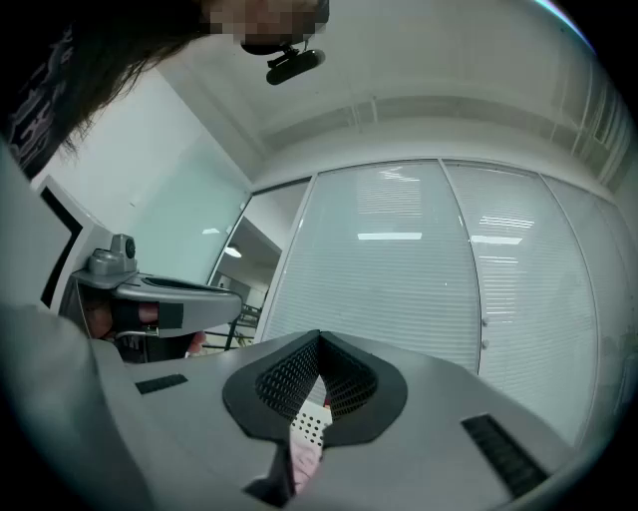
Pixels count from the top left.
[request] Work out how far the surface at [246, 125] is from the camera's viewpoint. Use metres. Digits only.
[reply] 1.615
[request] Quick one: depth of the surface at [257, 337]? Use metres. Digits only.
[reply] 0.775
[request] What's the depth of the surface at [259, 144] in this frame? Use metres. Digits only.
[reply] 1.870
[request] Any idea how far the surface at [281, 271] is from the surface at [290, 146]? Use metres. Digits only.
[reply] 2.072
